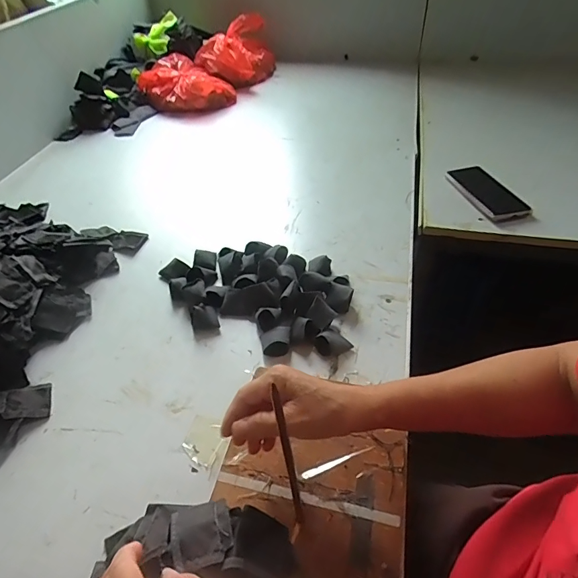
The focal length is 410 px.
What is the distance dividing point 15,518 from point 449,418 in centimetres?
42.8

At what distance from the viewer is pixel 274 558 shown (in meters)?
0.341

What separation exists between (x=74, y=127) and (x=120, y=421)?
2.859 ft

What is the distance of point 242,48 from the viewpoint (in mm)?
1131

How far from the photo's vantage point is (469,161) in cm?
131.2

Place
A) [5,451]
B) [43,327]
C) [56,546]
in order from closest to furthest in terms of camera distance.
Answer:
[56,546]
[5,451]
[43,327]

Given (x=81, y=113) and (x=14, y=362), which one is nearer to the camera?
(x=14, y=362)

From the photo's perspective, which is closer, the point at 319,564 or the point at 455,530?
the point at 319,564

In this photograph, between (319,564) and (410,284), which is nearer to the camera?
(319,564)

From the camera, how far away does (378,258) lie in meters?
0.635

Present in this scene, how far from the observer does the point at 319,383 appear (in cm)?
34.0

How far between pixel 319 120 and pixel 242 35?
438 millimetres

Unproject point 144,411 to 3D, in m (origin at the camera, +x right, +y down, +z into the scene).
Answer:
(-0.169, 0.144, 0.471)

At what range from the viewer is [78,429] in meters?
0.457

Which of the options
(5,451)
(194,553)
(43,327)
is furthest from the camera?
(43,327)

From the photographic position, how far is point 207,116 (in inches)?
42.43

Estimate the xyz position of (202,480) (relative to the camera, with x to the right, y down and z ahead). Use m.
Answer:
(-0.089, 0.197, 0.411)

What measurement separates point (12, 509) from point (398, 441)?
0.397 metres

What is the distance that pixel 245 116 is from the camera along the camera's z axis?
103.2 centimetres

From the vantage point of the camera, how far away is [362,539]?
1.185 feet

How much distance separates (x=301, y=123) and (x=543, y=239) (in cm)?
61.1

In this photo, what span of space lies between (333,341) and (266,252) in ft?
0.658

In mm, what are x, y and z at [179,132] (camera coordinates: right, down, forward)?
(-276, -394, 1029)
